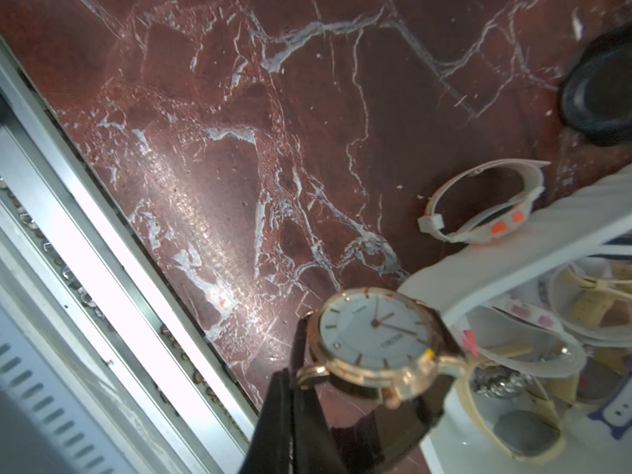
- At what distance from the camera does the spot at (88,378) appear?
(a) 0.09m (b) 0.63m (c) 0.17m (d) 0.32m
- c
- What's the spatial distance between the spot at (244,388) and the spot at (268,215)?
(a) 0.39m (b) 0.71m (c) 0.21m (d) 0.12m
- d
- Depth to the spot at (272,447), please.
(a) 0.03m (b) 0.01m (c) 0.06m (d) 0.02m
- c
